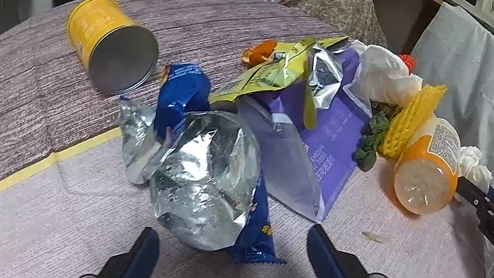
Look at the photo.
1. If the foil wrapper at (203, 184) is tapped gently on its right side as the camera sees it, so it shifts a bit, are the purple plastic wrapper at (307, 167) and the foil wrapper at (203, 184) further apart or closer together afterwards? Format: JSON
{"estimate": "further apart"}
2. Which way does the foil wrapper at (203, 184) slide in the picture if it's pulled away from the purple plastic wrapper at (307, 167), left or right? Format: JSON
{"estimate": "left"}
